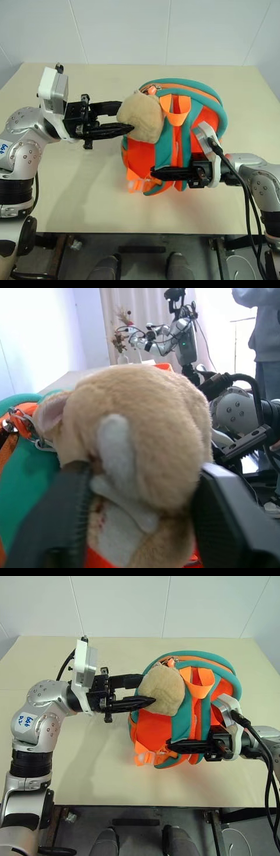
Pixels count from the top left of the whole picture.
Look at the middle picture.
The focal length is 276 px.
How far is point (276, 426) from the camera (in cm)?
33.0
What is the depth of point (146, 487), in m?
0.08
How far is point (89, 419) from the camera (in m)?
0.09
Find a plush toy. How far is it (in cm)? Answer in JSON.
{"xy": [140, 433], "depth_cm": 8.0}
